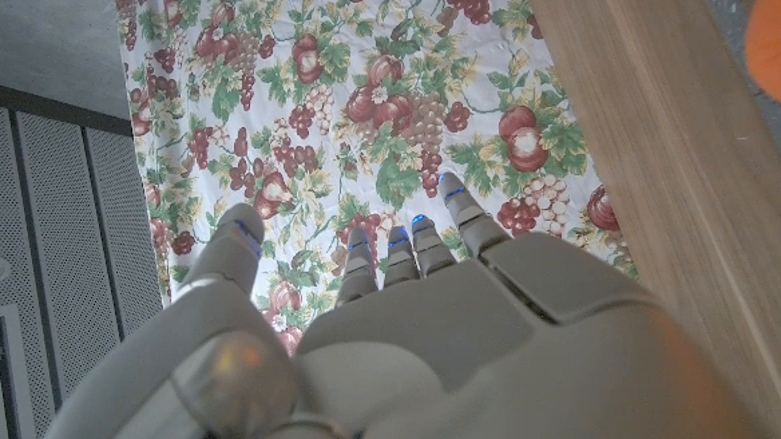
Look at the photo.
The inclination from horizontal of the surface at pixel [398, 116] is 89 degrees.
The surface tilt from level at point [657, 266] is 0 degrees.
